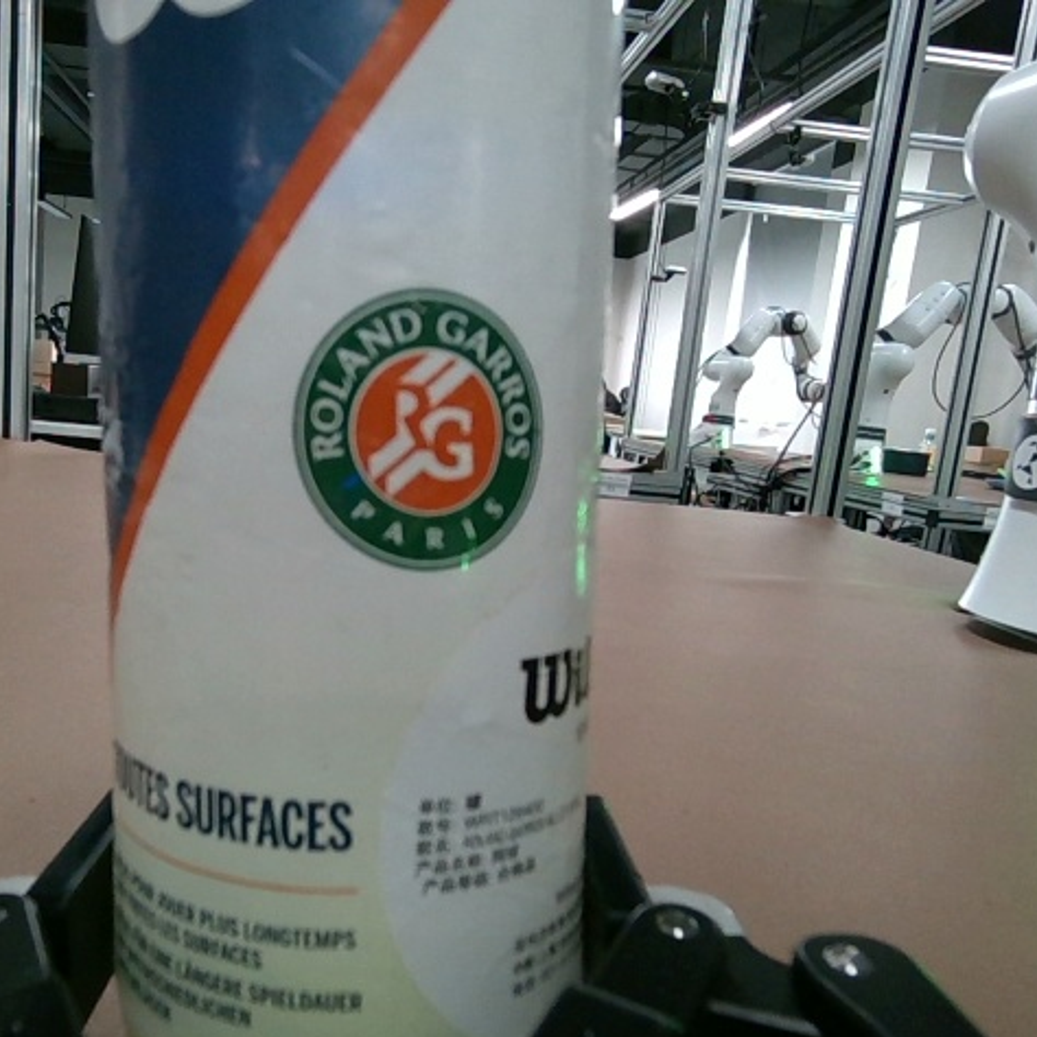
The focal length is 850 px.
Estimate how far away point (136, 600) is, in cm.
10.4
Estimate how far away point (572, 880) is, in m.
0.118
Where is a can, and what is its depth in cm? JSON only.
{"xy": [355, 191], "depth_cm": 9.0}
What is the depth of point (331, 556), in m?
0.095
